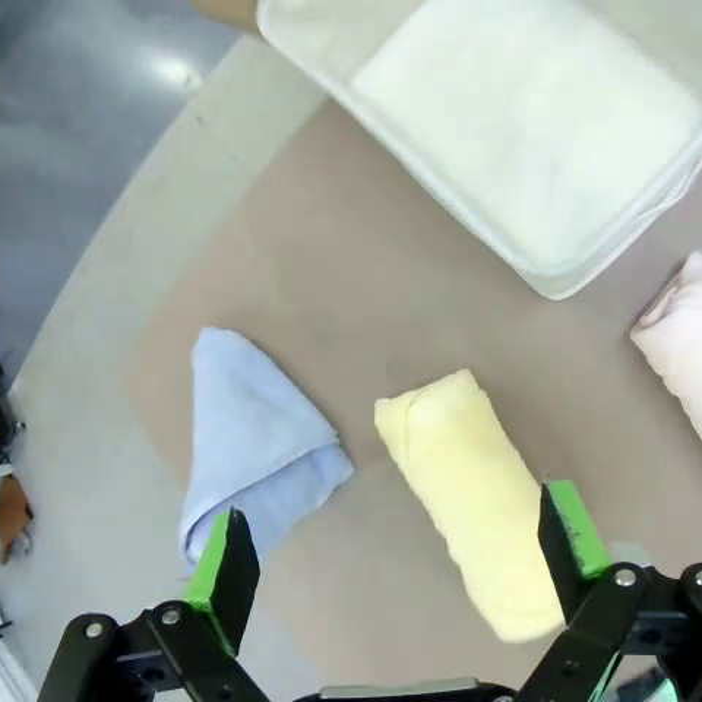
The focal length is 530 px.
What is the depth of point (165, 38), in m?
1.685
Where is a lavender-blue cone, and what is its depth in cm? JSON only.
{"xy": [255, 446], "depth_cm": 39.7}
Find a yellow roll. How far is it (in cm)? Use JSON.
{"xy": [473, 497], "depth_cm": 36.4}
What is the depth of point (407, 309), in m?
0.442
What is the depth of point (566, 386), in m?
0.389
